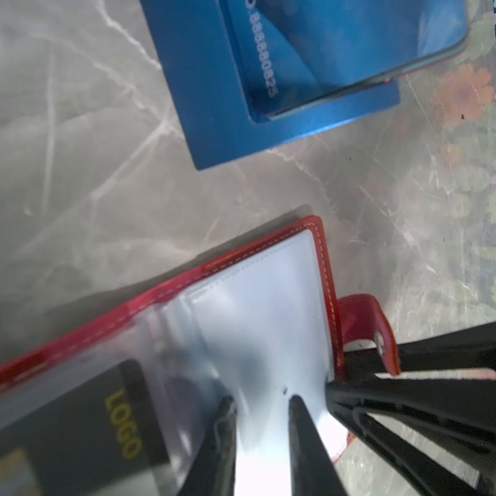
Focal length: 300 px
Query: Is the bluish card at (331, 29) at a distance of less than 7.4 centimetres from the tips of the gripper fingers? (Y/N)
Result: N
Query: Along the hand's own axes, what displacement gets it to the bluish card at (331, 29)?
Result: 1.5 centimetres to the right, 9.8 centimetres up and 2.7 centimetres forward
